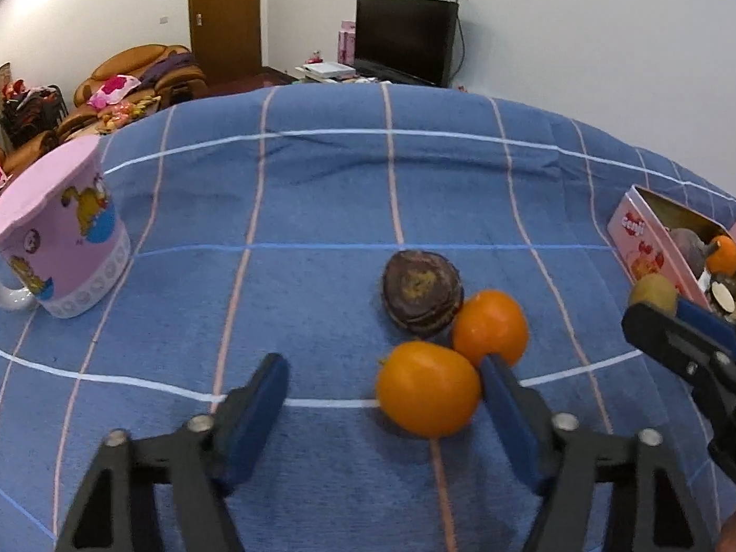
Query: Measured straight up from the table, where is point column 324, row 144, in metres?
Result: about 0.030 m
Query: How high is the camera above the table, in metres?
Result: about 0.128 m
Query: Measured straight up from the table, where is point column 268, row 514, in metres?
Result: about 0.000 m
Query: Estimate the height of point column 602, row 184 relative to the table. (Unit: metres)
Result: about 0.027 m
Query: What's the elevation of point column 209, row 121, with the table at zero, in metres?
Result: about 0.045 m
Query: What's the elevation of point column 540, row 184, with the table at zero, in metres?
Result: about 0.020 m
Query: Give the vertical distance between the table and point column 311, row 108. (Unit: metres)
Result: about 0.049 m
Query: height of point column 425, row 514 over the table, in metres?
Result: about 0.000 m
